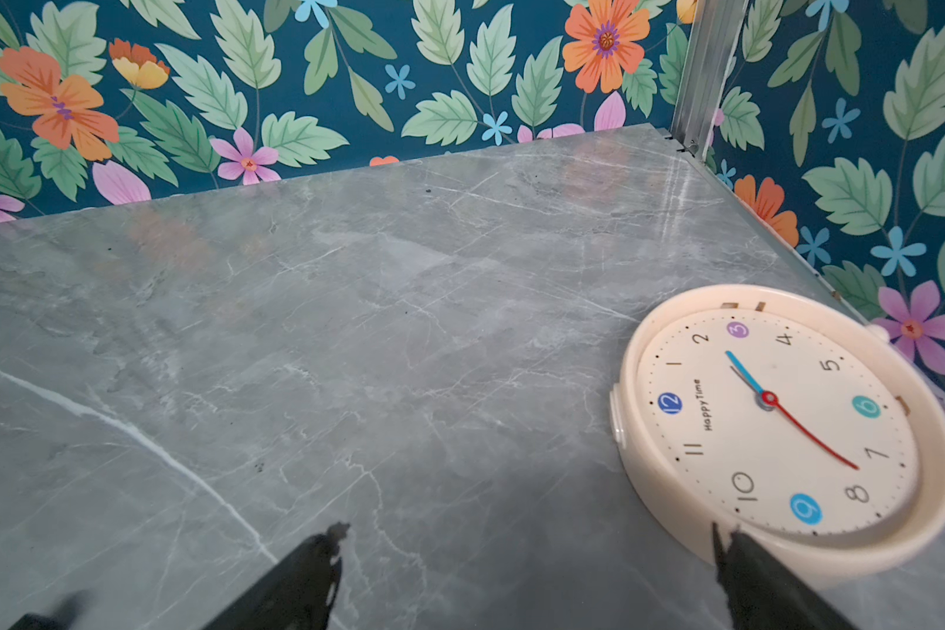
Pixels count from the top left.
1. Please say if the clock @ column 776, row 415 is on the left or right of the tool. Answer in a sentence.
For alignment with the clock @ column 776, row 415, the direction of travel is right.
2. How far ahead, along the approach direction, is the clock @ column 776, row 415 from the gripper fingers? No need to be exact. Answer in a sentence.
The forward offset of the clock @ column 776, row 415 from the gripper's fingertips along the gripper's pointing direction is 0.07 m.
